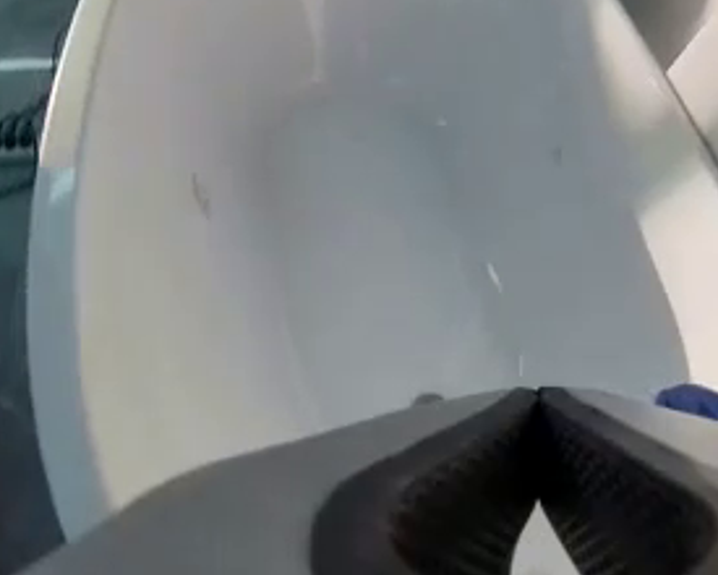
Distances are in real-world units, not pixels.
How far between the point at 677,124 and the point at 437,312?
465mm

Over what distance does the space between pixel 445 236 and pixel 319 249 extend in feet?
0.716

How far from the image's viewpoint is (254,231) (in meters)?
0.686

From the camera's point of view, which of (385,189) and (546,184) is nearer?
(546,184)

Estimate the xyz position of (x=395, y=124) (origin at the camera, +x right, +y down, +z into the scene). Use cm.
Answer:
(6.1, -34.1, 80.6)

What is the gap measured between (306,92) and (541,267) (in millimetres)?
593

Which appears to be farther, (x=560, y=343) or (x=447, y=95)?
(x=447, y=95)

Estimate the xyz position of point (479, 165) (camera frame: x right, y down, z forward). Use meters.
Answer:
(0.212, -0.224, 0.688)

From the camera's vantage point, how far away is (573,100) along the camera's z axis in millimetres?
496

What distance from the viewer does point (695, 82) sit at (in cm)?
32.0

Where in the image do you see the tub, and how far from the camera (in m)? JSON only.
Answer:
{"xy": [309, 145], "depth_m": 0.785}

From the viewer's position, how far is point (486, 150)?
669 millimetres

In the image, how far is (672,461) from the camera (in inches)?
2.16

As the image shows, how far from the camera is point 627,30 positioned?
1.249ft

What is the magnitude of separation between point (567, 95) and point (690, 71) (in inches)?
8.06

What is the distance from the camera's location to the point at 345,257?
698 mm

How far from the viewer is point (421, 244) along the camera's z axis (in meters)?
0.703

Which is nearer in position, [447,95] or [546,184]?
[546,184]
